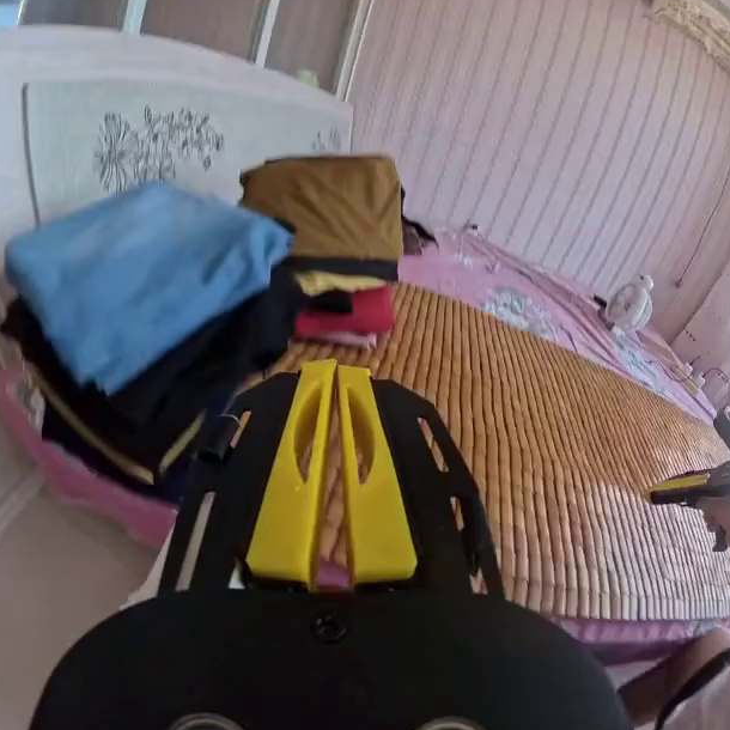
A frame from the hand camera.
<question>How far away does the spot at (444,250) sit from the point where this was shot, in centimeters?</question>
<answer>Approximately 168.2 cm.</answer>
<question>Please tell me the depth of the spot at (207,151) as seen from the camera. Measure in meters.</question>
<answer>Approximately 0.820 m.</answer>
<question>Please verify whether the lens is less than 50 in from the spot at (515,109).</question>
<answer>No.</answer>
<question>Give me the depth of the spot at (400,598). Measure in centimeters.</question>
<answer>Approximately 5.1 cm.</answer>
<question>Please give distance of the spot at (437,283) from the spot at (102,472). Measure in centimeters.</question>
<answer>Approximately 119.5 cm.</answer>
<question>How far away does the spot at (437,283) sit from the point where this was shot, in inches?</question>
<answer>Approximately 49.6 in.</answer>
